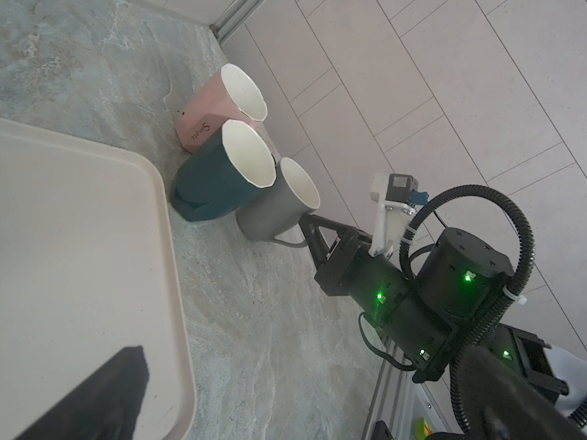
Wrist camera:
Straight-line range from the fingertips to the pink mug at x=227, y=97: 13.7 inches.
Straight-line range from the fingertips to the dark mug at x=227, y=172: 10.6 inches.
